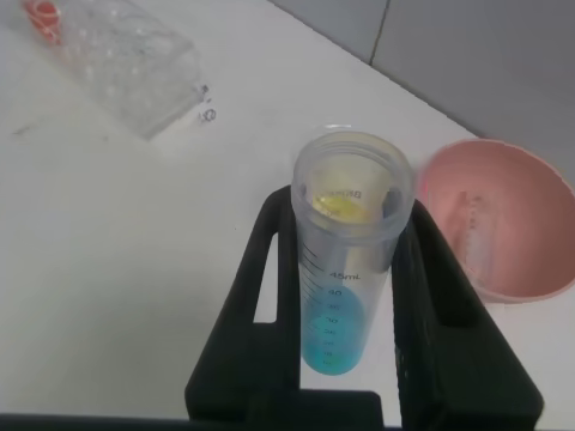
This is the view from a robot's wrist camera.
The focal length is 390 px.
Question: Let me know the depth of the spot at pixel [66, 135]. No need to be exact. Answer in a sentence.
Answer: Seen from the camera, the spot at pixel [66, 135] lies at a depth of 0.41 m.

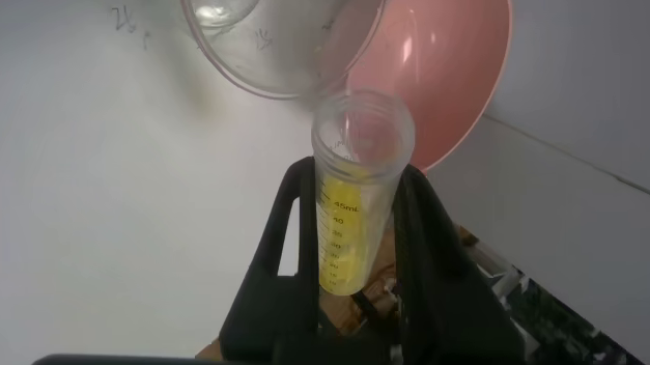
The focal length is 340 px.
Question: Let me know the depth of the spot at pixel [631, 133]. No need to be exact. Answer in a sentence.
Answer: Seen from the camera, the spot at pixel [631, 133] lies at a depth of 0.29 m.

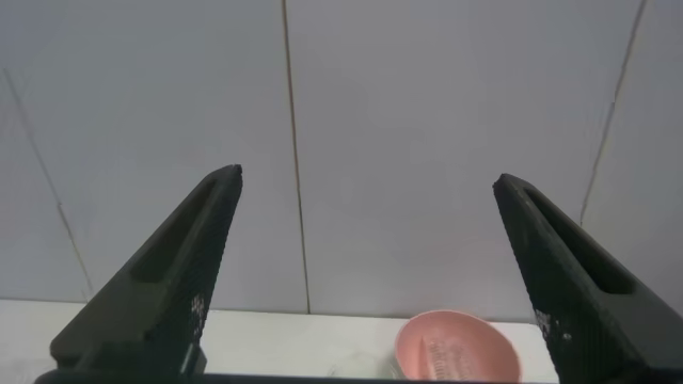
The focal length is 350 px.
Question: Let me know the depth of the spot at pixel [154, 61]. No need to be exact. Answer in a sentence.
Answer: Seen from the camera, the spot at pixel [154, 61] lies at a depth of 0.44 m.

